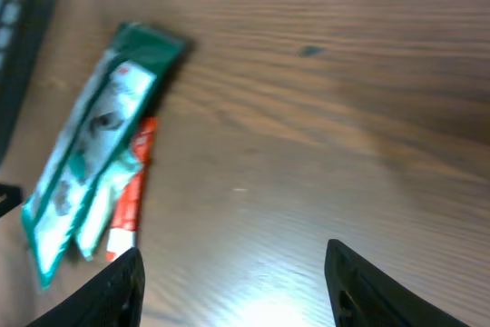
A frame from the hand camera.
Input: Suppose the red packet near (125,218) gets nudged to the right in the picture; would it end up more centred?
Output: Yes.
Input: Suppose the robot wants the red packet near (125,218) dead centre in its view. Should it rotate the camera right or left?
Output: Left.
